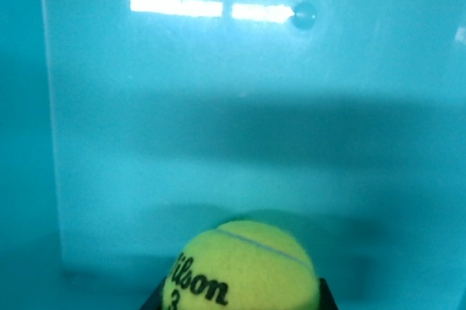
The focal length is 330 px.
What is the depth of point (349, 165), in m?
0.16
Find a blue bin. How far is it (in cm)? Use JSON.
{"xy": [346, 109], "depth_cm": 15.1}
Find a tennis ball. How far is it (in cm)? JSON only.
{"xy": [241, 307], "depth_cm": 11.5}
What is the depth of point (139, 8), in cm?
13.8
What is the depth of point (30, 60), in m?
0.14
